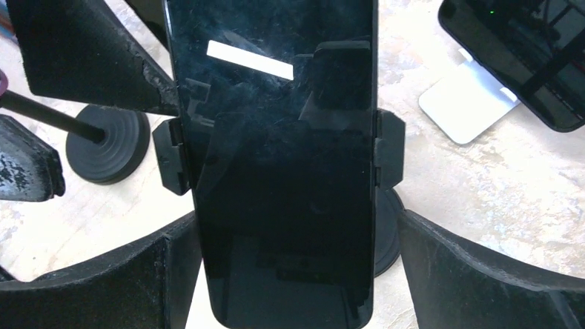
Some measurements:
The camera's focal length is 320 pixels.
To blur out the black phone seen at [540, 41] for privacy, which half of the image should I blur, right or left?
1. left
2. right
2.

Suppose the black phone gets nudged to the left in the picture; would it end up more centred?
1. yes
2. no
1.

